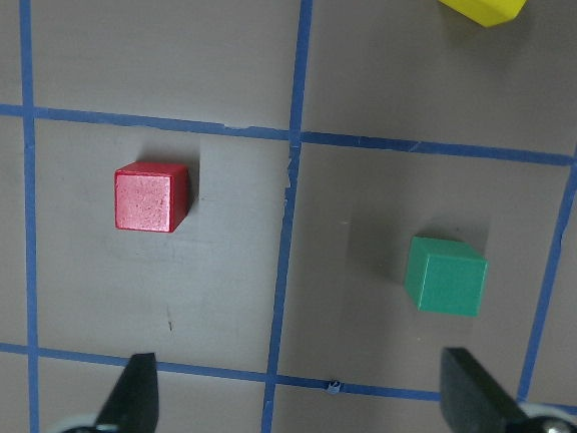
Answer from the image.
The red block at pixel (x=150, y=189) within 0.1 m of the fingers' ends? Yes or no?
No
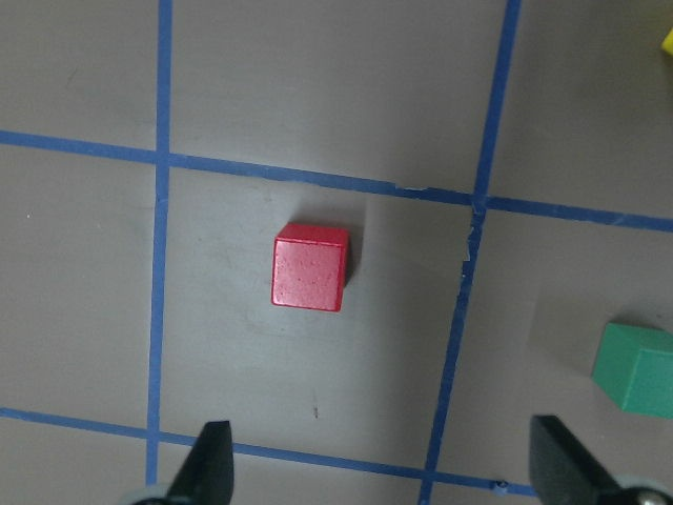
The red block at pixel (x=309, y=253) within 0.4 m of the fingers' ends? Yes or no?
Yes
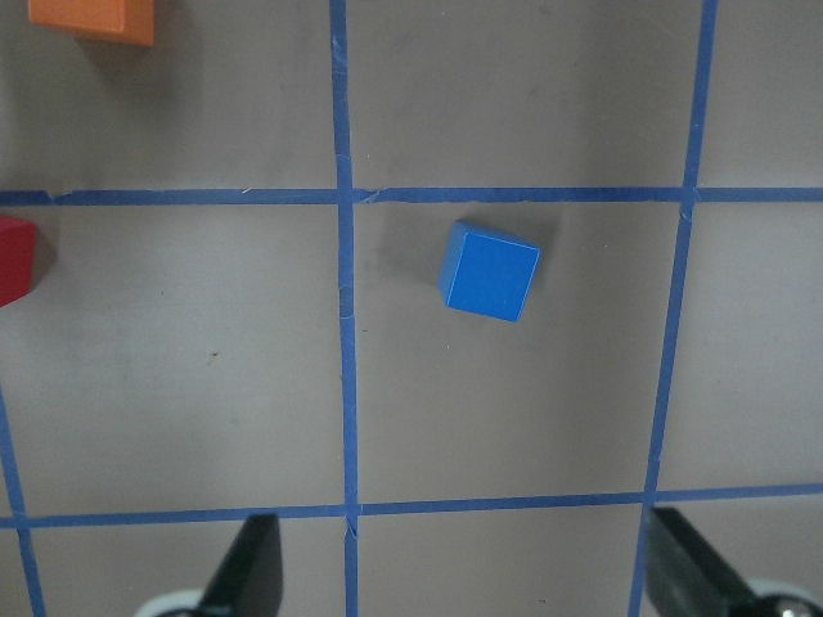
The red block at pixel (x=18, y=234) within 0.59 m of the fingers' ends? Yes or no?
Yes
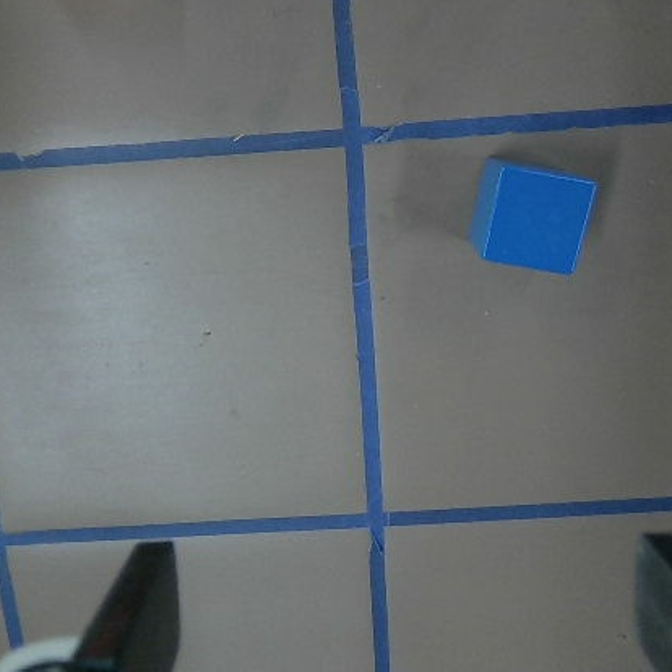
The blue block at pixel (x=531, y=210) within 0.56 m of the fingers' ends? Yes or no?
Yes
